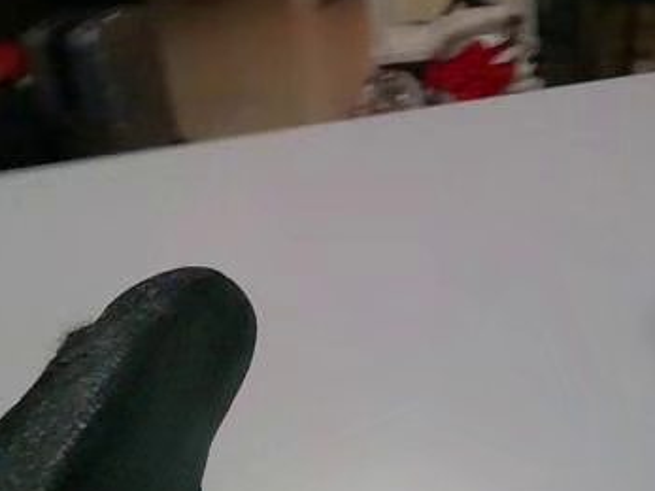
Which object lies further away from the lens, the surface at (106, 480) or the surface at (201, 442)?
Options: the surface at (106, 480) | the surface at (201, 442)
the surface at (201, 442)
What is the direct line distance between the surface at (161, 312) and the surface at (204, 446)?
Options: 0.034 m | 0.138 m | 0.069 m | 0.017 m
0.017 m
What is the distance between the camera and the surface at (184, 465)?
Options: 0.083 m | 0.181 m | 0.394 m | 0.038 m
0.083 m
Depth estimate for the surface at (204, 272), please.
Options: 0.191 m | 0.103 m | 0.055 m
0.103 m
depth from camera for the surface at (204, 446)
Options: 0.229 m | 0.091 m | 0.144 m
0.091 m
